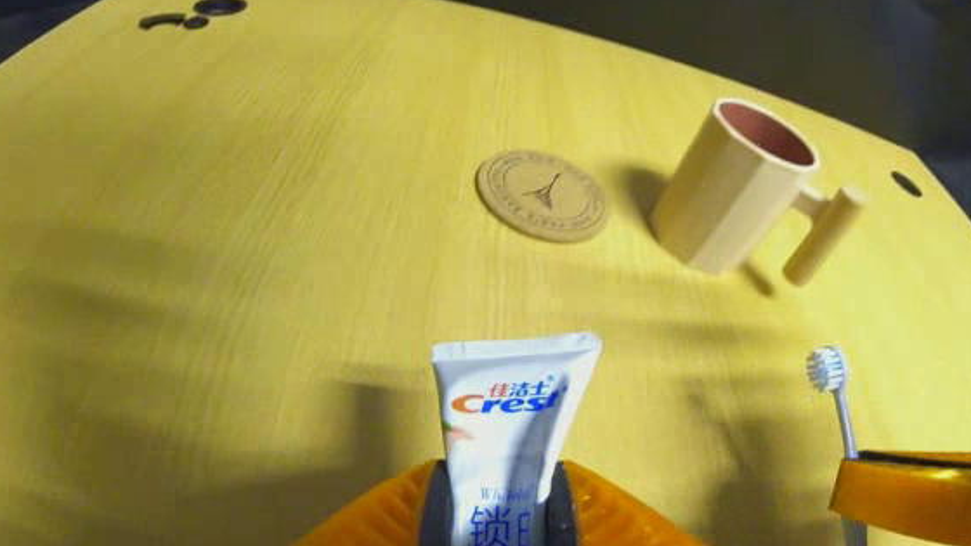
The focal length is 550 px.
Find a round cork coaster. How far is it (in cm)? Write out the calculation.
Pixel: (543, 195)
Endpoints: (478, 174), (605, 216)
Apparent size = √((605 − 478)² + (216 − 174)²) = 134 px
Physical size ≈ 8.8 cm
Distance = focal length × physical size / apparent size = 550 × 8.8 / 134 = 36.1 cm
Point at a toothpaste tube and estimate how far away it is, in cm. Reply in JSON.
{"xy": [512, 382], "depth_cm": 12.3}
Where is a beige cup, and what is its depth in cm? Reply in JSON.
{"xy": [742, 174], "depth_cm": 29.2}
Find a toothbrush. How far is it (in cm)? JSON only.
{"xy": [827, 364], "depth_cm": 21.1}
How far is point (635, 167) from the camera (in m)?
0.418
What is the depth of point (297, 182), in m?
0.306
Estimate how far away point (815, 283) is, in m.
0.368
